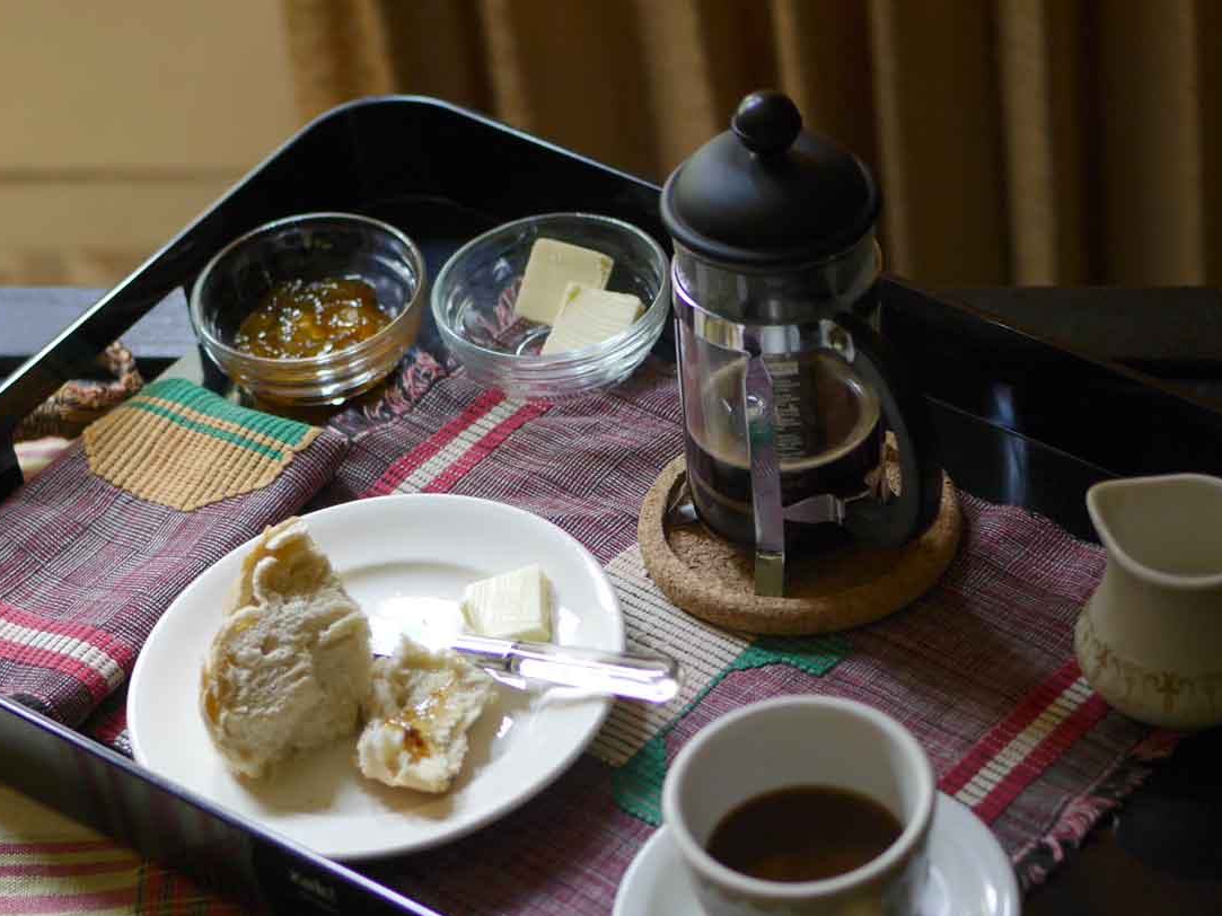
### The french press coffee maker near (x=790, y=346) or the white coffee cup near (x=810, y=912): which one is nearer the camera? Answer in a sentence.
Between the white coffee cup near (x=810, y=912) and the french press coffee maker near (x=790, y=346), the nearer to the camera turns out to be the white coffee cup.

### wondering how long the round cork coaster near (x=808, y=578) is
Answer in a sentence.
The longest side of the round cork coaster near (x=808, y=578) is approximately 10.8cm.

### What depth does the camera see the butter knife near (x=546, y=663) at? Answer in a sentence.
The camera sees the butter knife near (x=546, y=663) at a depth of 108.8cm.

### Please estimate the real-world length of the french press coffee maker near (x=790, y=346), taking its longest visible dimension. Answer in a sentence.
The estimated length of the french press coffee maker near (x=790, y=346) is 16.5cm.

